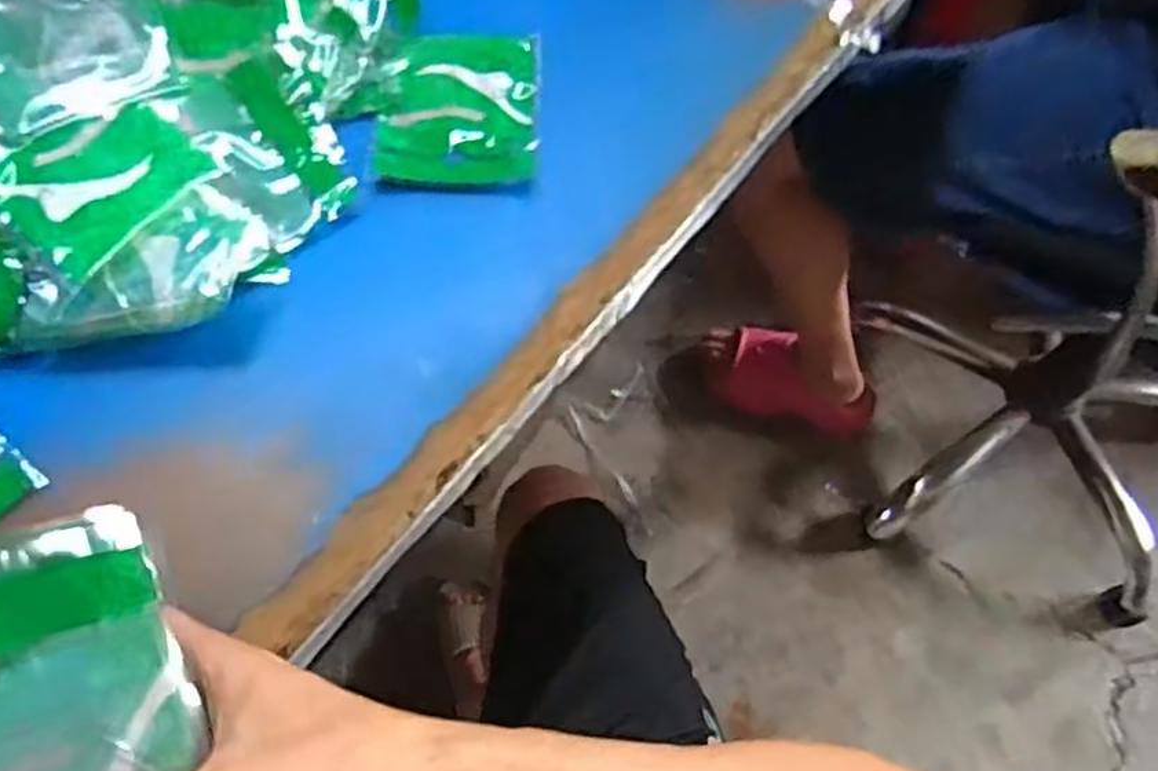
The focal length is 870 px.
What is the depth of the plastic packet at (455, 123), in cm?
56.5
